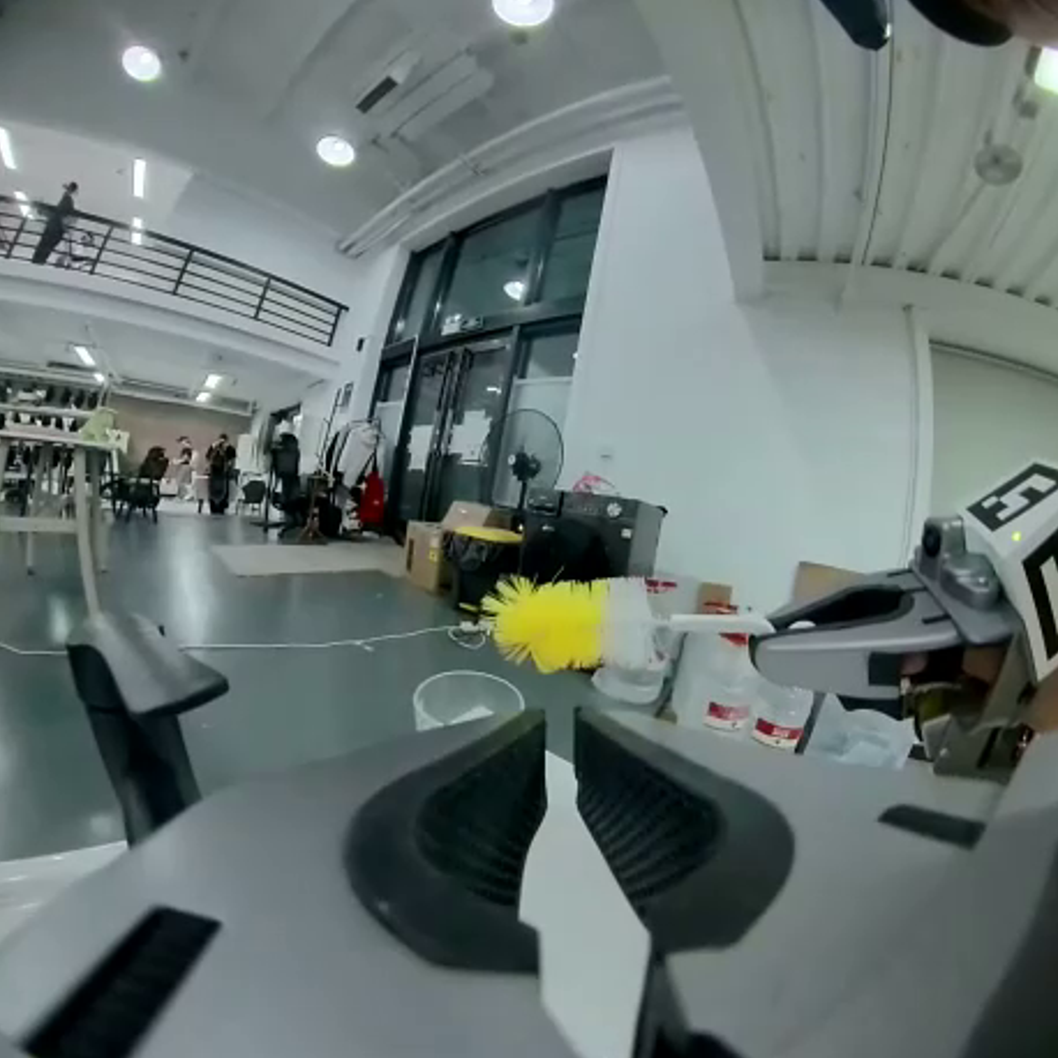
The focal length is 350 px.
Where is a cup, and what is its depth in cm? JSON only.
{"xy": [470, 698], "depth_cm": 26.0}
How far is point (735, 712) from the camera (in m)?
1.110
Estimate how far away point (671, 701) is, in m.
1.527
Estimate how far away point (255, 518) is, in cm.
403.6
